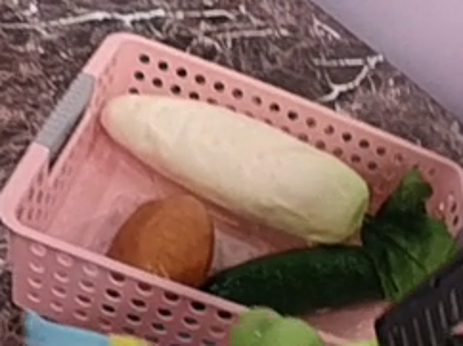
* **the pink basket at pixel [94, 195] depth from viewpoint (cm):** 45.2
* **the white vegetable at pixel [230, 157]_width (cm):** 6.3
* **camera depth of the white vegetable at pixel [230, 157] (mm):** 434
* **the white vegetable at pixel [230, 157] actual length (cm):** 19.5
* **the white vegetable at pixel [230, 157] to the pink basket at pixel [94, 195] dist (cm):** 10.3
